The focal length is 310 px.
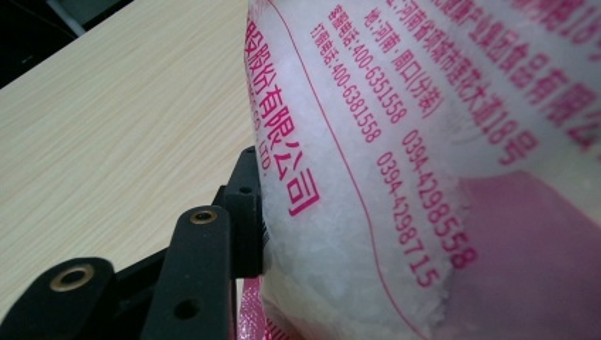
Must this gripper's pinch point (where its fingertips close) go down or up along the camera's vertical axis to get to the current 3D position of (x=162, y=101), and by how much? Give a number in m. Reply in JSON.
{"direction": "up", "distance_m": 0.063}

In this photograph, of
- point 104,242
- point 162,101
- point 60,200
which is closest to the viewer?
point 104,242

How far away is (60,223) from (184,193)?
0.100 metres

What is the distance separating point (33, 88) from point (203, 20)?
20.6 centimetres

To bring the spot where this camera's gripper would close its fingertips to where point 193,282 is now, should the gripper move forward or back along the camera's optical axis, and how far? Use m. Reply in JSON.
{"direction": "back", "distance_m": 0.065}

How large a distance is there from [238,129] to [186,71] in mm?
105

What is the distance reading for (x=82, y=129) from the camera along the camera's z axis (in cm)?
27.9

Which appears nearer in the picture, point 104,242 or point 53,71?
point 104,242

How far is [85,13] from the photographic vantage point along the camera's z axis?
4.197 ft

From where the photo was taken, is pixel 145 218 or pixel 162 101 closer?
pixel 145 218

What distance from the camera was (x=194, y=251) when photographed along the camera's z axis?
53 millimetres

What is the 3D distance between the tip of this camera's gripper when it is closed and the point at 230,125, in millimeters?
144

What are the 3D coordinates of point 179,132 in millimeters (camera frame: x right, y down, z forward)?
(-97, -30, 245)

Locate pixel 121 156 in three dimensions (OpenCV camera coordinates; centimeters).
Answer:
(-14.4, -1.1, 24.6)

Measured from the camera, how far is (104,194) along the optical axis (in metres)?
0.228

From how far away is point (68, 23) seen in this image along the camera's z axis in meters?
1.255

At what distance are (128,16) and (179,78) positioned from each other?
183mm

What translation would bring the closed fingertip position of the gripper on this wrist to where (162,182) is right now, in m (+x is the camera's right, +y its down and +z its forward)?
(-0.109, 0.007, 0.110)

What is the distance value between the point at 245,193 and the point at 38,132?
32.9 centimetres

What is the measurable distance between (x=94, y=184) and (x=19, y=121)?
0.160 metres

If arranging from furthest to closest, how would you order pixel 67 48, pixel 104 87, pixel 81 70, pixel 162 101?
pixel 67 48
pixel 81 70
pixel 104 87
pixel 162 101

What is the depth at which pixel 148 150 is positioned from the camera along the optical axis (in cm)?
24.2

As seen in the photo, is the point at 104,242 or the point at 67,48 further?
the point at 67,48

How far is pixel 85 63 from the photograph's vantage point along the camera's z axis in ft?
1.133

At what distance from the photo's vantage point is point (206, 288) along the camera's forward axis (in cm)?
4.6

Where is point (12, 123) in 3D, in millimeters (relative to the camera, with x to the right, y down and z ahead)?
(-295, -47, 312)

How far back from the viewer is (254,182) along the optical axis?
7.3cm
